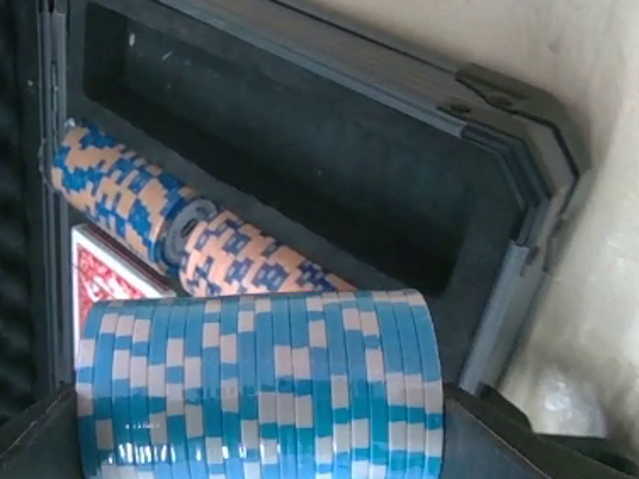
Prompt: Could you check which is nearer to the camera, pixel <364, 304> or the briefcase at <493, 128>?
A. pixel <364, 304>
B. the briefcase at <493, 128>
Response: A.

